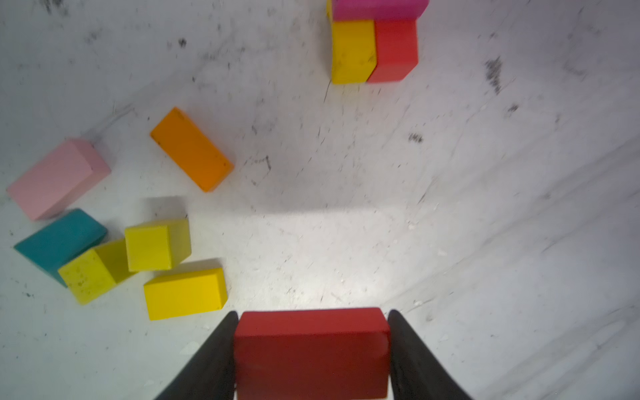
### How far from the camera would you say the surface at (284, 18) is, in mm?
180 mm

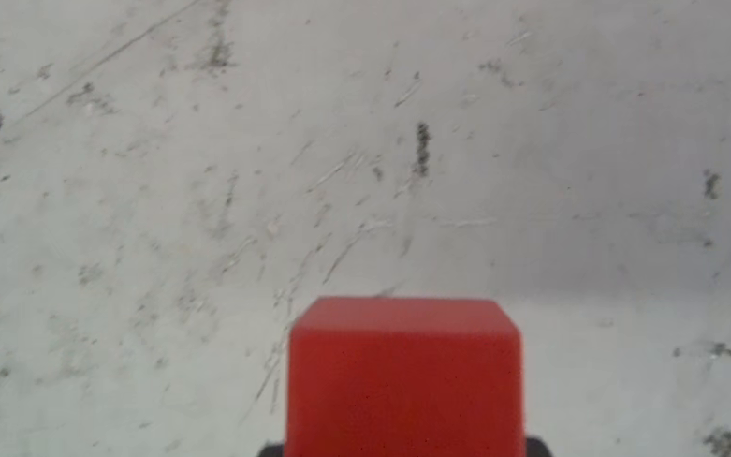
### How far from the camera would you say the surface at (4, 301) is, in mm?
207 mm

